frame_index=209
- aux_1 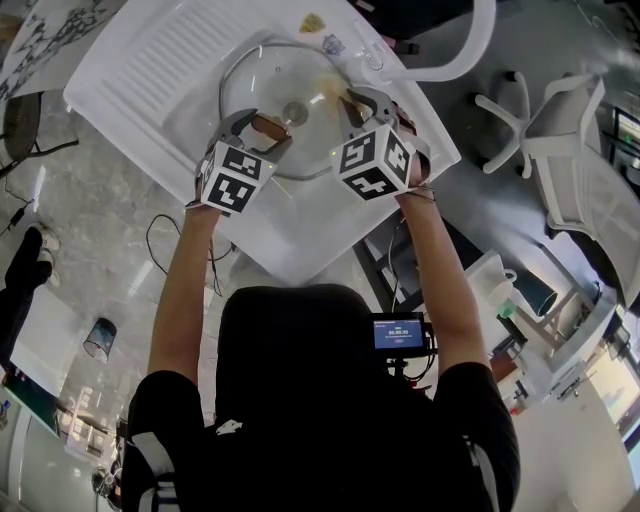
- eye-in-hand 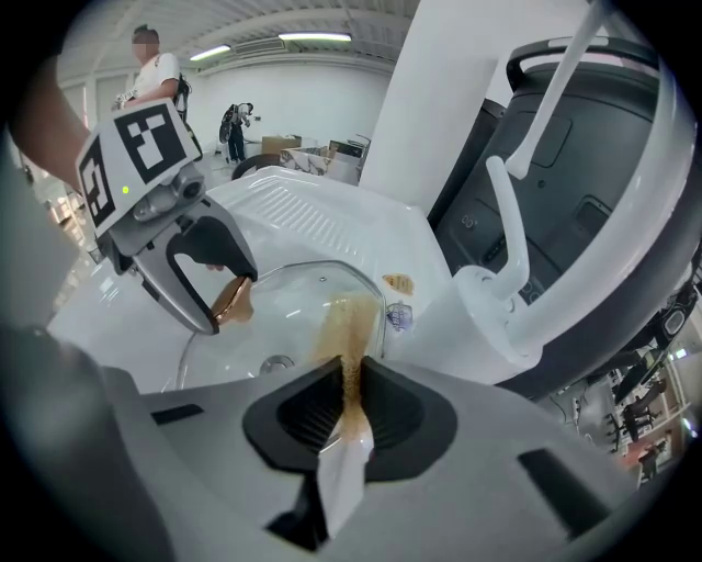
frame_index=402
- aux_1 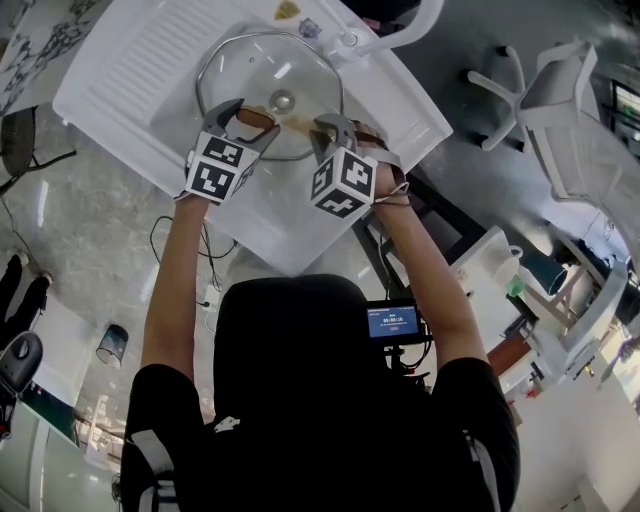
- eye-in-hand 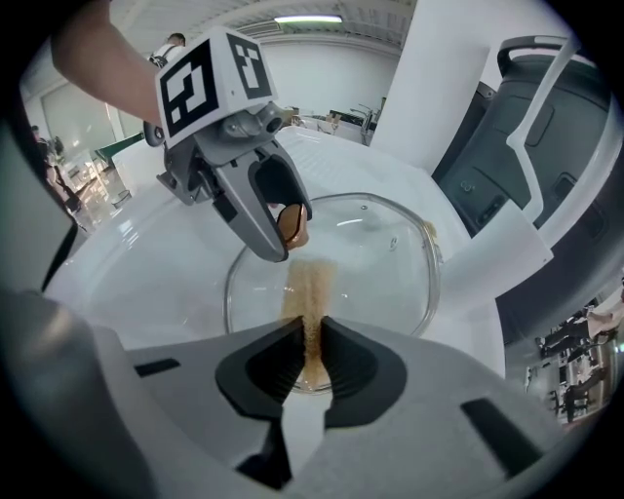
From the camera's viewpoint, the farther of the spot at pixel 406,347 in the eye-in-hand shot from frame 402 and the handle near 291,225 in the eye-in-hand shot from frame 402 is the handle near 291,225 in the eye-in-hand shot from frame 402.
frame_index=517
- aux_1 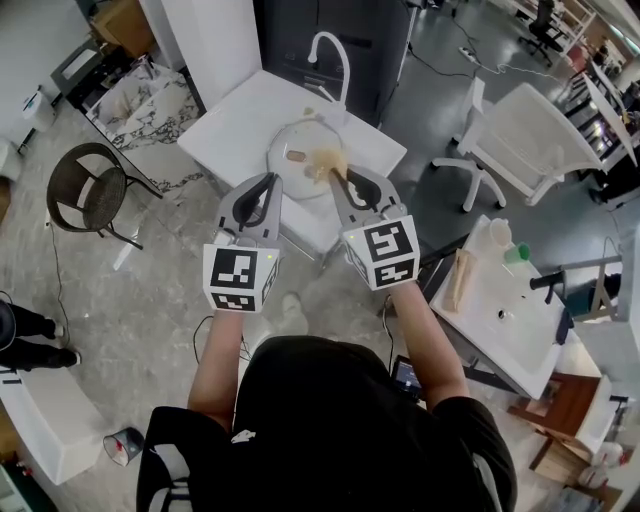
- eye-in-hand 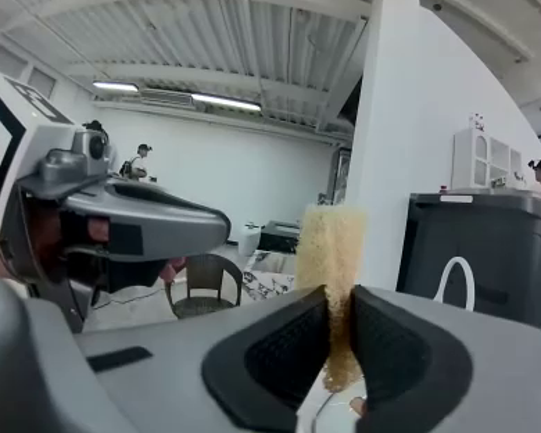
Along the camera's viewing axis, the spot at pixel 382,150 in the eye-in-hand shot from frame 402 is 437 millimetres out.
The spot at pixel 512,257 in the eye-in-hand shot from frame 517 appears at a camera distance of 347 millimetres.
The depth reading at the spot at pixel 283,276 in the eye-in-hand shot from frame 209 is 318 millimetres.
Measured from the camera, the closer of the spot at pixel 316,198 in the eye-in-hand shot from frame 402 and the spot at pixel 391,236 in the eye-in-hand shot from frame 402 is the spot at pixel 391,236 in the eye-in-hand shot from frame 402.
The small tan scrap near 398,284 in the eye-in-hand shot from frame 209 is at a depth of 222 millimetres.
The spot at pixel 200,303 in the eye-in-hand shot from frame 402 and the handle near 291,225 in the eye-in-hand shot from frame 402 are 230 millimetres apart.
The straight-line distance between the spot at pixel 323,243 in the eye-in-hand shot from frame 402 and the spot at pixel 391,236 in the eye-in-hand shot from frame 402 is 149 millimetres.
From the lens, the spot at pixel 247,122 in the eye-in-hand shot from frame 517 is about 4399 millimetres away.
